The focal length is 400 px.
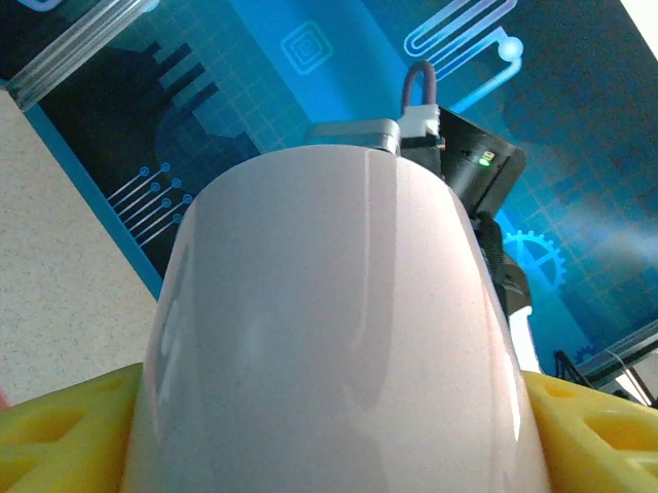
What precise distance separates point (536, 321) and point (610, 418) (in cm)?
74.0

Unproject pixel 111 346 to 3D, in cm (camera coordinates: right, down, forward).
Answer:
(-30.4, 14.1, 55.6)

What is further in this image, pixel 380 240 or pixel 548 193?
pixel 548 193

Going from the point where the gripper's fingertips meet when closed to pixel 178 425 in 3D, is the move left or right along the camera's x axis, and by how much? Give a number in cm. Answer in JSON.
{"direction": "left", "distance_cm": 2.3}

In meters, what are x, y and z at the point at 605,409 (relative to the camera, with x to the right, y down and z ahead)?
(0.049, 0.029, 0.071)

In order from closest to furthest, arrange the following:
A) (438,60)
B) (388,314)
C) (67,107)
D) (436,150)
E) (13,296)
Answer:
1. (388,314)
2. (436,150)
3. (13,296)
4. (438,60)
5. (67,107)

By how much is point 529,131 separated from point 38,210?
0.796 meters

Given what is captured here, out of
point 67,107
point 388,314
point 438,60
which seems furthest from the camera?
point 67,107

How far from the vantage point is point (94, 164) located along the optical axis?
2.538 feet

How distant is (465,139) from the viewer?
23.5cm

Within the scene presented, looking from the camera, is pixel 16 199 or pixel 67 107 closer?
pixel 16 199

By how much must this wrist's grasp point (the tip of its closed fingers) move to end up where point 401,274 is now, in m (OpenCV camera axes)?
(0.011, -0.029, -0.027)

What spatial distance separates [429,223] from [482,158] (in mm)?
185

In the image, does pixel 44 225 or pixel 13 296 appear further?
pixel 44 225

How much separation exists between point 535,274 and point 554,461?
720 mm

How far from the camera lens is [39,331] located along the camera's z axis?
1.550ft

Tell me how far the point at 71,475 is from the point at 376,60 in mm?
741

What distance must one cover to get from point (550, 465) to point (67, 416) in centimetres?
8.6

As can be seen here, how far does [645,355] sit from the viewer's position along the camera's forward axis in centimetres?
69.3

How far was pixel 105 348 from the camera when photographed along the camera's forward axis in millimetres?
543

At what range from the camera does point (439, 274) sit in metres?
0.070

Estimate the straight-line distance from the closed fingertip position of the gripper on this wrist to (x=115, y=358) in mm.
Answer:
556

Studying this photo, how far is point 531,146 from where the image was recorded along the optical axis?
686mm

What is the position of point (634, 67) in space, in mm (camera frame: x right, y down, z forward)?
(503, -294, 652)

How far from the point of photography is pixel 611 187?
68.0 centimetres

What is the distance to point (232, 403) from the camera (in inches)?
2.15

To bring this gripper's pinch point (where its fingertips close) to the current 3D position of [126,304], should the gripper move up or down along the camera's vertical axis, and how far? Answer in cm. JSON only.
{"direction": "down", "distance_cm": 5.9}
